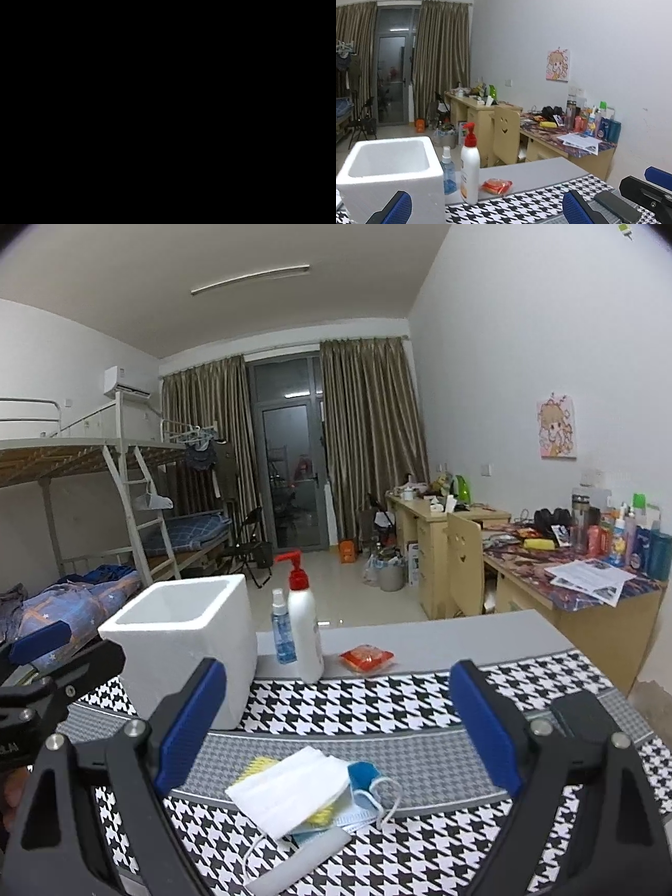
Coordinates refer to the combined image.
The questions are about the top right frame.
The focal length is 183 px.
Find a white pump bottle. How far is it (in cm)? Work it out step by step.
Pixel: (469, 166)
Edges: (460, 163), (480, 163)
Apparent size = 480 - 460 = 20 px
Physical size: about 4.4 cm
Depth = focal length * physical size / apparent size = 183 * 4.4 / 20 = 40.3 cm
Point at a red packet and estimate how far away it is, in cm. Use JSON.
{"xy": [497, 187], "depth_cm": 47.8}
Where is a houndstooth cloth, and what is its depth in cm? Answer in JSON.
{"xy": [485, 217], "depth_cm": 39.1}
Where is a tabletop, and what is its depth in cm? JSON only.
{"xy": [532, 169], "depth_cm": 63.3}
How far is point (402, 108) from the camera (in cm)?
359.9
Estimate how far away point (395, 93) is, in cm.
344.6
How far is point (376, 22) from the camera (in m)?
2.704
